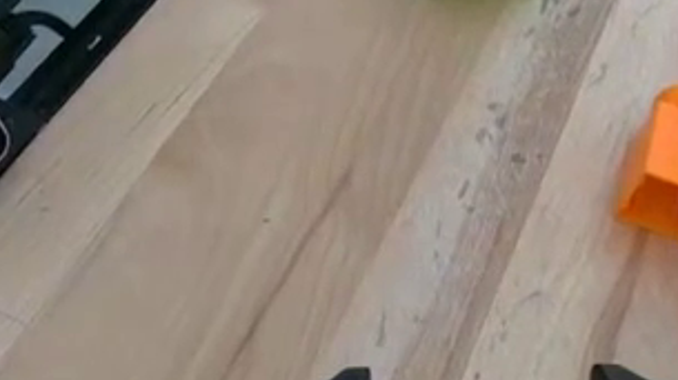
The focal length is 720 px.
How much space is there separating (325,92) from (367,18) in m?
0.05

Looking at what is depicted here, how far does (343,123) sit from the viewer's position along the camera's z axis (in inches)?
11.83

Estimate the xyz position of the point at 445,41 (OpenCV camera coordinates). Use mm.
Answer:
(49, -66, 328)

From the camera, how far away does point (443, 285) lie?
26.1cm

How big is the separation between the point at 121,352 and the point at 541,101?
19.8cm

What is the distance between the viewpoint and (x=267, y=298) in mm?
255

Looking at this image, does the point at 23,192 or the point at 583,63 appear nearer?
the point at 23,192

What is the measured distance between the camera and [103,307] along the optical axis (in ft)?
0.83

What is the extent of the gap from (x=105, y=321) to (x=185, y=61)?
0.390ft

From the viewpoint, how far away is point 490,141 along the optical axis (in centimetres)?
29.8

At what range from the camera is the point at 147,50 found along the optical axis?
318mm

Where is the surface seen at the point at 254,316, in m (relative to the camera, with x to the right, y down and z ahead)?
(-0.029, 0.045, 0.252)

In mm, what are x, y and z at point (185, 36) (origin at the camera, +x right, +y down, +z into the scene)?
(-64, -64, 323)

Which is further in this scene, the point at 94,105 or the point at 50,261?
the point at 94,105

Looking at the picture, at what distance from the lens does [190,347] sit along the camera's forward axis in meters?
0.24

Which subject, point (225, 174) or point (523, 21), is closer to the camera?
point (225, 174)

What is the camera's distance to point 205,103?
11.94 inches

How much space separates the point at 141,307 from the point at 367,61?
14.2 cm

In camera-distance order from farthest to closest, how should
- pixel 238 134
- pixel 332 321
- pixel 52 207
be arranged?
pixel 238 134
pixel 52 207
pixel 332 321

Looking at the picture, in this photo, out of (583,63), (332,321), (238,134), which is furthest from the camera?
(583,63)

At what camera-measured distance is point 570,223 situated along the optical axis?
277mm

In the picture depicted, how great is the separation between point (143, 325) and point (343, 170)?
0.313 feet
